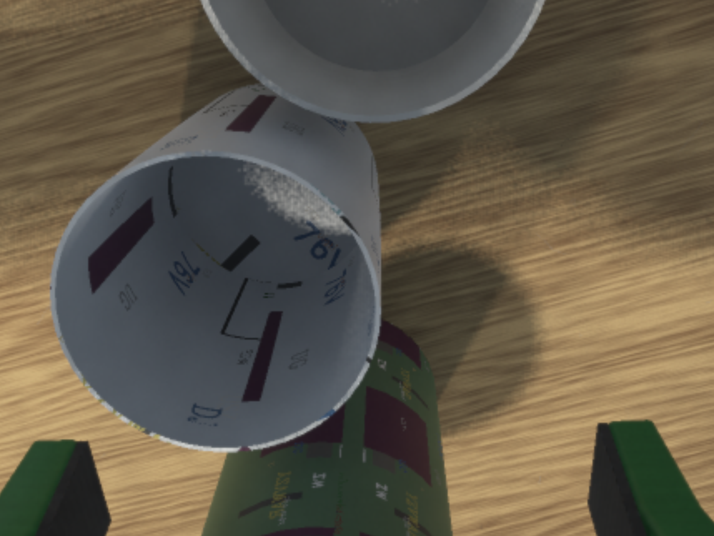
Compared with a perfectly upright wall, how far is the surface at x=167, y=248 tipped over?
About 1 deg.
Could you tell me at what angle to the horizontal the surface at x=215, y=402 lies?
About 90 deg.
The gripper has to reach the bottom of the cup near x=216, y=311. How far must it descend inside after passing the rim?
About 3.7 inches.
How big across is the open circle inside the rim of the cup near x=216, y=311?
About 2.7 inches.
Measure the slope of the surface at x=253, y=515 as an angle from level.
About 90 deg.
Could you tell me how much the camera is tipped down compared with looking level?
About 68 deg.
